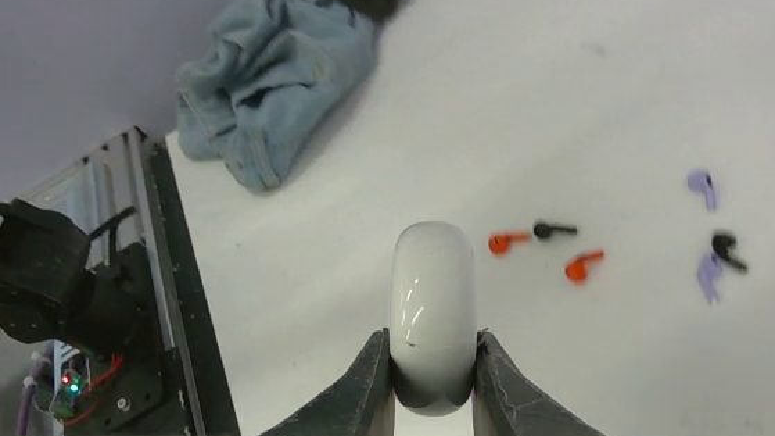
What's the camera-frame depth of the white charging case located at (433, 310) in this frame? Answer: ~12.5cm
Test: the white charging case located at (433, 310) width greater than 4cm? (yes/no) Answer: no
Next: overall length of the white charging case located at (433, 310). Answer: ~4.9cm
